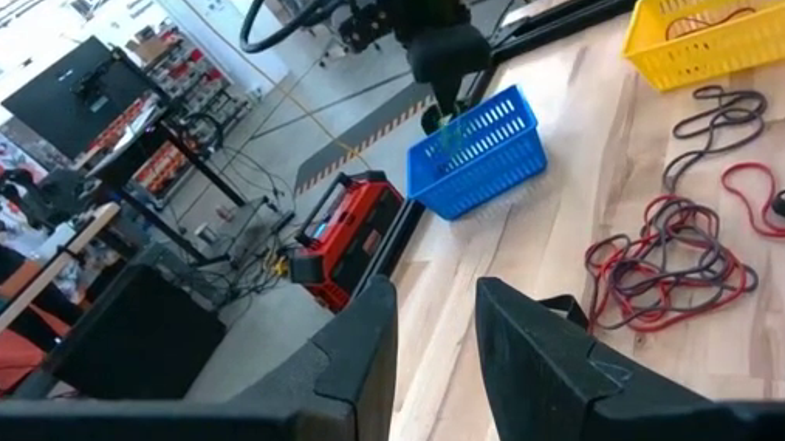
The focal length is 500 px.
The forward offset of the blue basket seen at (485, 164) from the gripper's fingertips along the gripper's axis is 0.395 m.
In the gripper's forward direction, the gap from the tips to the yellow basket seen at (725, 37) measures 0.348 m.
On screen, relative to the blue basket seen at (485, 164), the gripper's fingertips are lower.
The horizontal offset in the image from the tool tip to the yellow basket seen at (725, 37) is 0.270 m right.
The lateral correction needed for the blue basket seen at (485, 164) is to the right.
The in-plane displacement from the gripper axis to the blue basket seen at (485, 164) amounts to 0.083 m right and 0.074 m down.
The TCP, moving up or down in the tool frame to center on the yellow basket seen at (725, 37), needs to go 0.049 m up.
